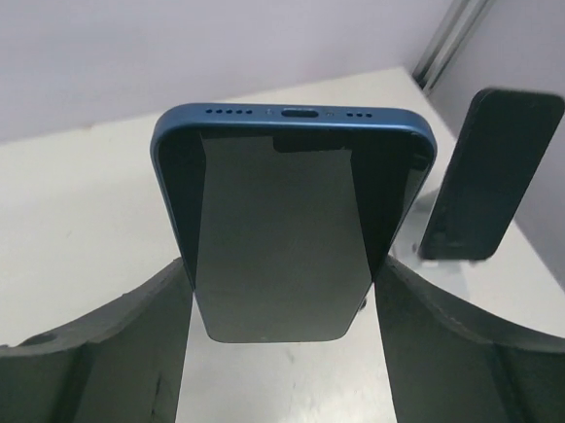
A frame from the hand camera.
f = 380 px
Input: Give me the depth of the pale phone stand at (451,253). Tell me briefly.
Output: Somewhere near 323mm.
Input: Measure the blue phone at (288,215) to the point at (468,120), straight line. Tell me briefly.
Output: I get 212mm.
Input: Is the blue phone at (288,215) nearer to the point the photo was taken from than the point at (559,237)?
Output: Yes
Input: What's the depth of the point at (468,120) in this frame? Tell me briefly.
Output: Approximately 265mm.
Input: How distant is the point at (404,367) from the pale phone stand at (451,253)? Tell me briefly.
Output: 241mm
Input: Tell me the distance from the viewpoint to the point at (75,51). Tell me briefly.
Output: It's roughly 329mm from the lens.
